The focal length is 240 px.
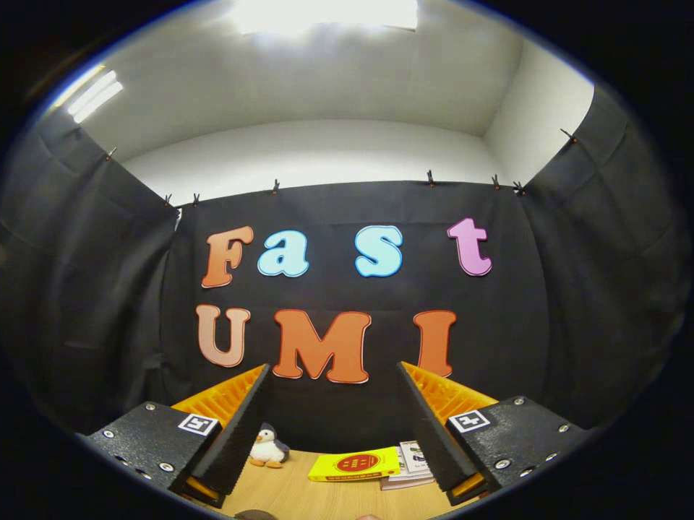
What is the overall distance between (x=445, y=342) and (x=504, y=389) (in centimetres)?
40.7

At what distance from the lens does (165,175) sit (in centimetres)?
197.9

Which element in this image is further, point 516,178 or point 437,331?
point 516,178

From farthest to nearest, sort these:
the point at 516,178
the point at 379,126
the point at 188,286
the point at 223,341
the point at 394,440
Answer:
the point at 379,126, the point at 516,178, the point at 188,286, the point at 223,341, the point at 394,440

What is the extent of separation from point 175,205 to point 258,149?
3.464 feet

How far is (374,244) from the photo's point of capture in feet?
3.425

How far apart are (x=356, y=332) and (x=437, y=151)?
211.9 cm

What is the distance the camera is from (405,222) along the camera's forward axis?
109.2cm

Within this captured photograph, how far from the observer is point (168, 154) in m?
2.168

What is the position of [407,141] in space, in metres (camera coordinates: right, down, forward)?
(0.617, -1.359, 2.050)

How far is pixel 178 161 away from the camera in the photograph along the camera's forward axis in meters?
2.067

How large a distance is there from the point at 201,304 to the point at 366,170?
166.7 cm

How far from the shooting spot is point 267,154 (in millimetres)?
1982

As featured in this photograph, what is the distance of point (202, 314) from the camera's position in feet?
3.173

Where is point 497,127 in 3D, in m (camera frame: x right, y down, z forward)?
(1.744, -1.762, 1.876)

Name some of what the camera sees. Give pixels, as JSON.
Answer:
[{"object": "light wooden tabletop", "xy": [297, 498]}, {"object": "white ceiling", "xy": [311, 79]}, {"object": "small plush penguin toy", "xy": [268, 448]}, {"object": "bright ceiling light panel", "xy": [326, 13]}]

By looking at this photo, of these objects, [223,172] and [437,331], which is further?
[223,172]

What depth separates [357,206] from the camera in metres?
1.156
